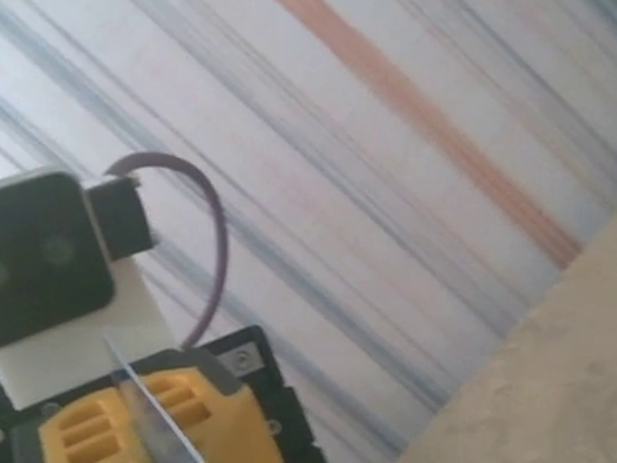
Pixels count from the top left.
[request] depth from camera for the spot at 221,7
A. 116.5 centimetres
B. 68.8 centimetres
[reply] B.
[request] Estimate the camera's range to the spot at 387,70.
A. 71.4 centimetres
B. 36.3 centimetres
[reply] A.
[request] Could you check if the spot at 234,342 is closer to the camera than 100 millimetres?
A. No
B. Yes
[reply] A.
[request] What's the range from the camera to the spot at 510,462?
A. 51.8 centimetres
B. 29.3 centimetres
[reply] A.
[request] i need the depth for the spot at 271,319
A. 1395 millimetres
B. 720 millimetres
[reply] B.
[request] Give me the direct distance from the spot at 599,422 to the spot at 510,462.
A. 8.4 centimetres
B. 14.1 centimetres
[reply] A.
